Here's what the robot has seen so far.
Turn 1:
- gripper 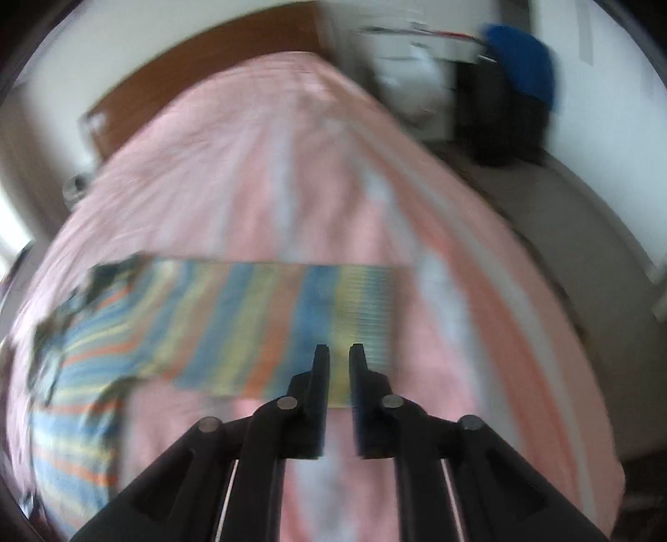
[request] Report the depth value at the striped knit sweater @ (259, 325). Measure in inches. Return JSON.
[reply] {"result_in": 7.6}
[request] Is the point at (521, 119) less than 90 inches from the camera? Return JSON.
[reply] {"result": true}
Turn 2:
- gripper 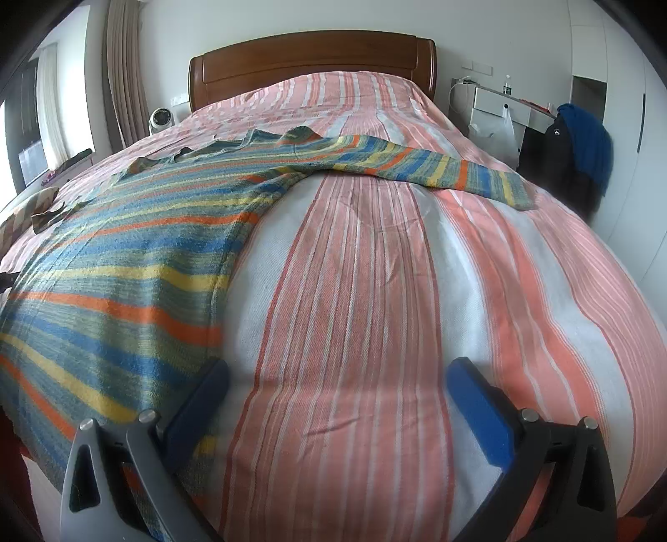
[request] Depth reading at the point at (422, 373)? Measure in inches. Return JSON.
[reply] {"result_in": 3.7}
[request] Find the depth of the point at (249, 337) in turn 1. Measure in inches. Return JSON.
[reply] {"result_in": 7.4}
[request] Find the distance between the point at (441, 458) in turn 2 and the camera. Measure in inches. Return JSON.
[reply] {"result_in": 2.8}
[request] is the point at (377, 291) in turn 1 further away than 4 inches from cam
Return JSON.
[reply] {"result": true}
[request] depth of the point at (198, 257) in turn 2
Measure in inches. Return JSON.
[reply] {"result_in": 5.4}
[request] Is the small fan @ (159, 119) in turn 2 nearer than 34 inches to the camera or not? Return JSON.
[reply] {"result": false}
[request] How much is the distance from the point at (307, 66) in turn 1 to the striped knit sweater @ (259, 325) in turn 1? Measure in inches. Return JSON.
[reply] {"result_in": 52.6}
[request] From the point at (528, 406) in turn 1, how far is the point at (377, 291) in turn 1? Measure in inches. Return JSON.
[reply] {"result_in": 5.4}
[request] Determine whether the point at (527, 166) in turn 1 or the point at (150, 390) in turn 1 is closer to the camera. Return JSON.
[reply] {"result": "point at (150, 390) in turn 1"}
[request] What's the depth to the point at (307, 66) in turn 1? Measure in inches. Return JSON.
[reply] {"result_in": 36.1}
